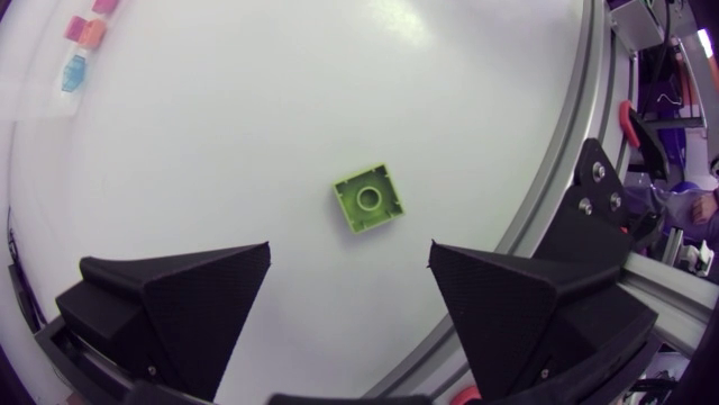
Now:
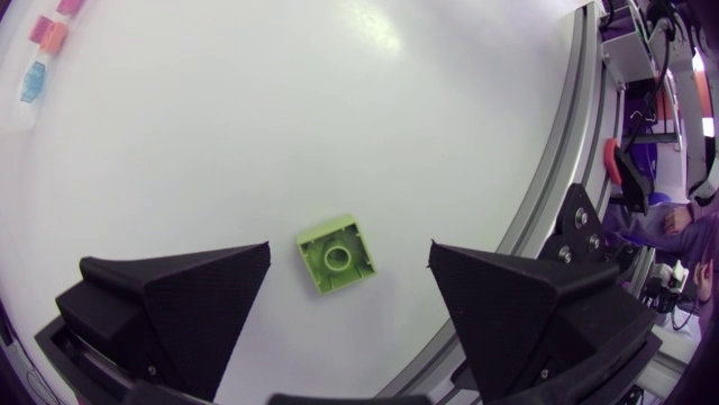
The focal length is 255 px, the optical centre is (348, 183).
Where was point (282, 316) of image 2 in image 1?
[316, 263]
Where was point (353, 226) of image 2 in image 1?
[382, 168]
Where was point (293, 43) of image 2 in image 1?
[325, 19]
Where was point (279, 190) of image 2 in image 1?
[316, 141]
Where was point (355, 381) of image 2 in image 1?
[383, 340]
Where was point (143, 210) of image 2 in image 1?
[190, 167]
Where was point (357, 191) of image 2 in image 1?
[387, 141]
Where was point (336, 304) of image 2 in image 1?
[367, 250]
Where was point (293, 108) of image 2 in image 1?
[328, 72]
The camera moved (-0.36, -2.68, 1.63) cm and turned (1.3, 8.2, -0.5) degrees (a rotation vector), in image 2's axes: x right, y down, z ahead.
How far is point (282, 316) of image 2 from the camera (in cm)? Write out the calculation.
Match in image 1: (316, 263)
Lens distortion: too large to triangulate
Depth ≈ 14.0 cm
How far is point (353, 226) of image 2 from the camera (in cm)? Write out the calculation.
Match in image 1: (382, 168)
Lens distortion: small
Corrected for the turn = (382, 168) rotated by (-1.3, -8.2, 0.5) degrees = (345, 174)
Parallax in y = 174 - 226 = -52 px
Pixels from centre = 174 - 183 = -9 px
Depth = (focal length × move down - pixels from centre × move ahead) / parallax = (255 × (-2.68) - (-9) × 1.63) / (-52) = (-683.4 - (-14.67)) / (-52) = -668.73 / (-52) = 12.9 cm
